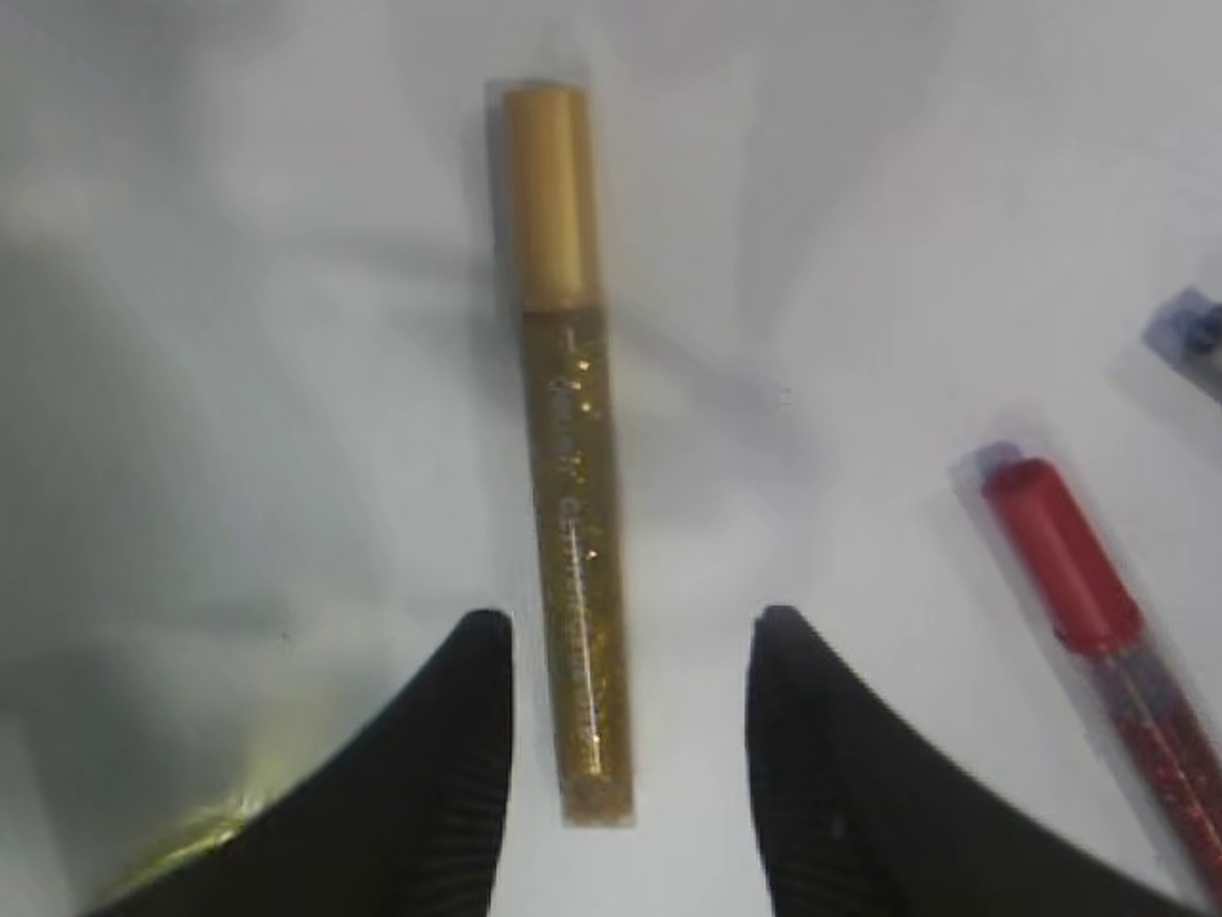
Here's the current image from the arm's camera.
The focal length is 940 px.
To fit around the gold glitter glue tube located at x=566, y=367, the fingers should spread 0.5 inches.
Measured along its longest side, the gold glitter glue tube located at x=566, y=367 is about 5.1 inches.
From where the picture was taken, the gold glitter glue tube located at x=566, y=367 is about 5.8 inches away.
